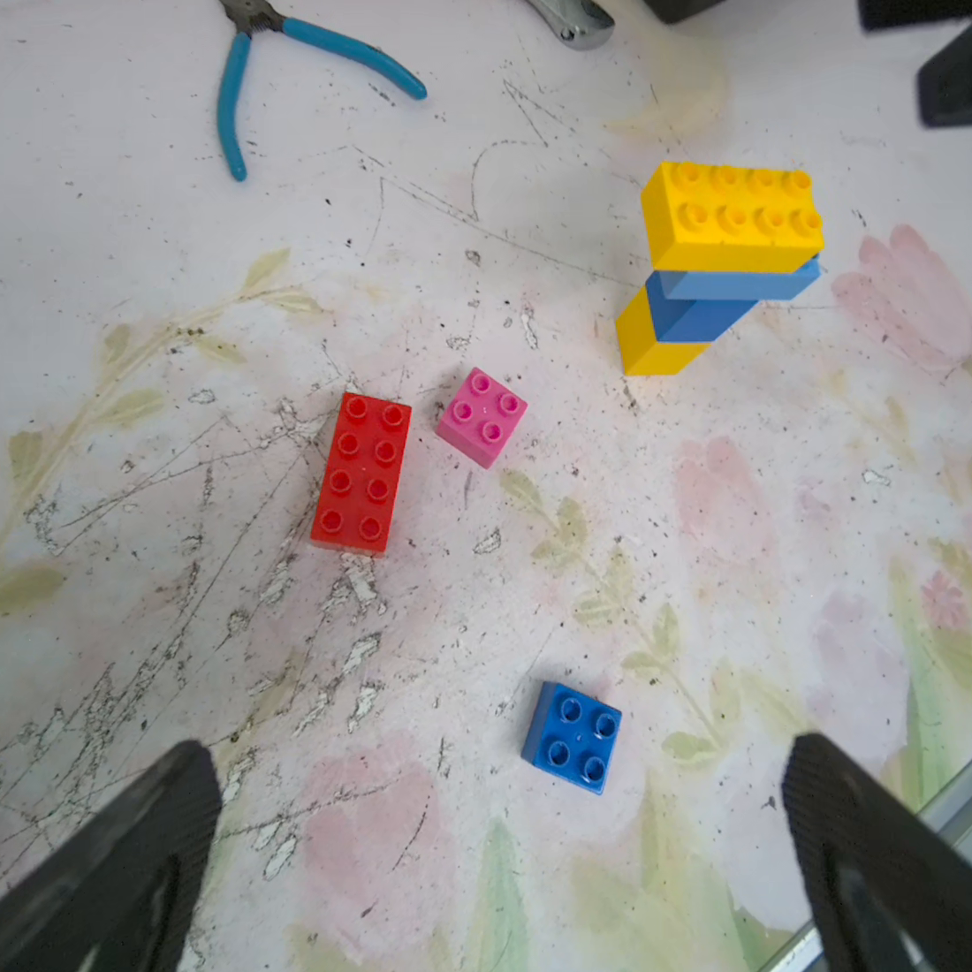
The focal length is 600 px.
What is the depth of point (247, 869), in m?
0.224
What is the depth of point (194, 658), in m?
0.240
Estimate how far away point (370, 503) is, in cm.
25.6
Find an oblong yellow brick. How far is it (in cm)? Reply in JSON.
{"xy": [651, 360], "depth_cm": 31.0}
